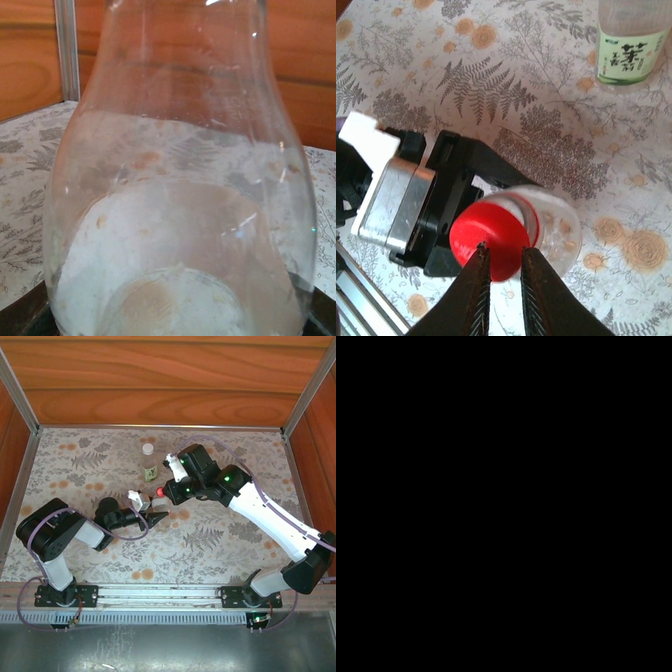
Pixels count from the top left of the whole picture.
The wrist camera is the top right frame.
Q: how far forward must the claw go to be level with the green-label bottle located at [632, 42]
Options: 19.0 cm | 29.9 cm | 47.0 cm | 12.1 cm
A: 19.0 cm
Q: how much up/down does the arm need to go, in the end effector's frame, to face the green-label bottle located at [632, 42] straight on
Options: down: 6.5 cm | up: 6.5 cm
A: up: 6.5 cm
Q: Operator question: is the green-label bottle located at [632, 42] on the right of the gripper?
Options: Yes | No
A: Yes
